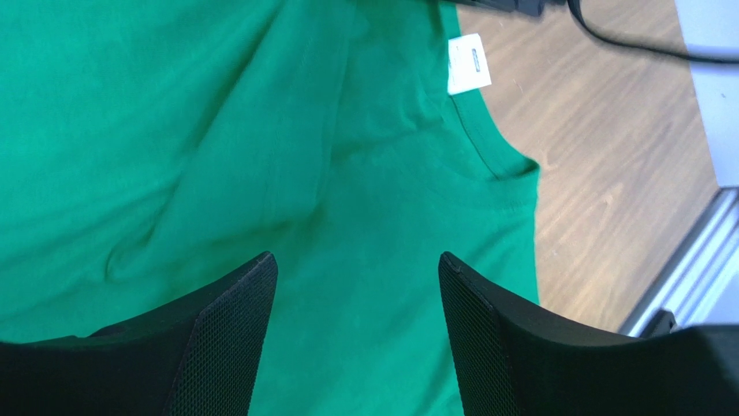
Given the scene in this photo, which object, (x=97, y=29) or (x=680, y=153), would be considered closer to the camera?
(x=97, y=29)

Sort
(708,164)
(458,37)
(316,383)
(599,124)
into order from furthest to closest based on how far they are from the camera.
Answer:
(708,164) > (599,124) > (458,37) > (316,383)

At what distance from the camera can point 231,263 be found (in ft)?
0.602

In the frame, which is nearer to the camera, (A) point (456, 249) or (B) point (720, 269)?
(A) point (456, 249)

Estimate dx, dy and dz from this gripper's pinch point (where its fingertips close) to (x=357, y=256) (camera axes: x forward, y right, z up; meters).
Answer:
(0.069, -0.002, -0.007)

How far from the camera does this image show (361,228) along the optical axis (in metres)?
0.218

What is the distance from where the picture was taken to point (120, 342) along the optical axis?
2.41 inches

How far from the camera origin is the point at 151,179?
0.164m

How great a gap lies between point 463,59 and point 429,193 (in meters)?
0.086

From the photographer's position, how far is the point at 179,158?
0.556 ft

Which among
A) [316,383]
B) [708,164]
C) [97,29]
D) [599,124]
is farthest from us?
[708,164]

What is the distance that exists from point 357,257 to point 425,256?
0.049m

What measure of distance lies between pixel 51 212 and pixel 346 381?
0.165m

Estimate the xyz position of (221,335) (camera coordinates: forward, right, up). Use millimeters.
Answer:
(95, -38, -31)

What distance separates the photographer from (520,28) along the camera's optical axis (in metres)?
0.270

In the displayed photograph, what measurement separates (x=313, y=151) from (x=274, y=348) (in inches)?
4.16

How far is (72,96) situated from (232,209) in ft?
0.253

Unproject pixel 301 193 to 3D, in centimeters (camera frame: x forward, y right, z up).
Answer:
(19.9, -3.7, 1.1)

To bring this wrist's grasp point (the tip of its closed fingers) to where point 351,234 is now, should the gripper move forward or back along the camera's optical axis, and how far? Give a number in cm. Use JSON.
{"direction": "forward", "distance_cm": 6.6}

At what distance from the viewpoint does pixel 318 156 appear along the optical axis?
202 millimetres

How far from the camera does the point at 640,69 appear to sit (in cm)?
34.9

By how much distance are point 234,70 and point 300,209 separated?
0.075 metres

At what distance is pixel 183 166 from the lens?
0.560ft

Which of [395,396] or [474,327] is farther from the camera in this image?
[395,396]

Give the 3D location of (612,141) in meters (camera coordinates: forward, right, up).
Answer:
(0.333, 0.216, 0.064)

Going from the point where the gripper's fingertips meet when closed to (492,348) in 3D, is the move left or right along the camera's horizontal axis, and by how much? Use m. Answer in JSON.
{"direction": "right", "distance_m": 0.033}

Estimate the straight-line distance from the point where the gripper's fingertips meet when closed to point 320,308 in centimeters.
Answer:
7.2
